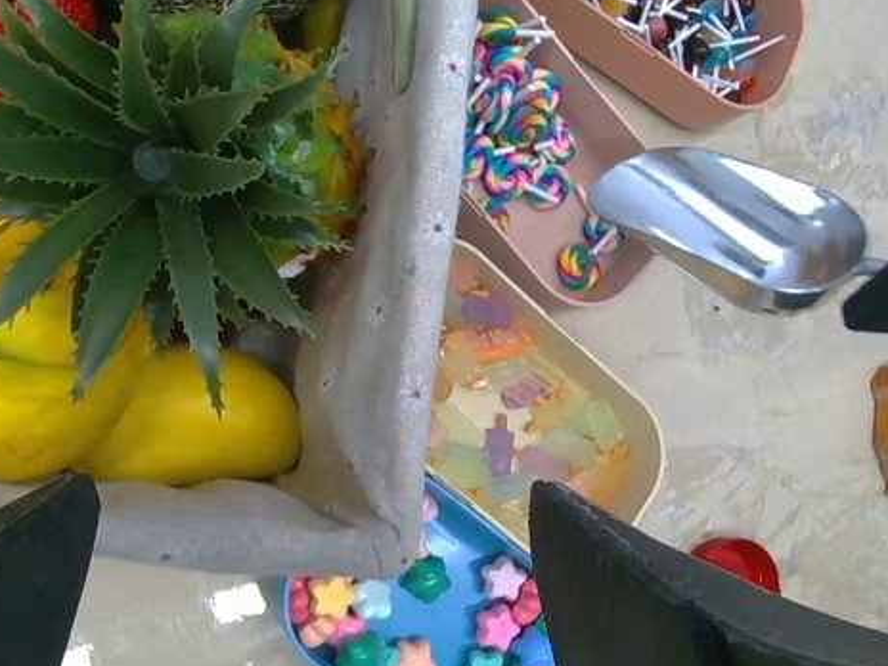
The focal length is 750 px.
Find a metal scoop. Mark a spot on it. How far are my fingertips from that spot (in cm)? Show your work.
Where the fingertips would meet: pixel (309, 496), depth: about 14.8 cm
Metal scoop: pixel (766, 238), depth: about 29.1 cm
Ahead = object depth - fingertip depth = 29.1 - 14.8 = 14.3 cm
Right of the fingertips: about 17.2 cm
Down from the fingertips: about -7.8 cm
Total distance = sqrt(ahead^2 + right^2 + down^2) = sqrt(14.3^2 + 17.2^2 + (-7.8)^2) = 23.7 cm
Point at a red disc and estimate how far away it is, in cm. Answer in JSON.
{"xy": [741, 557], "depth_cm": 44.9}
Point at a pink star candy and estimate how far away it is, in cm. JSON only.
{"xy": [498, 630], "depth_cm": 38.5}
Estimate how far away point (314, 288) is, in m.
0.292
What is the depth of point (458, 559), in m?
0.393
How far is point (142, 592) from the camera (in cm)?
35.6
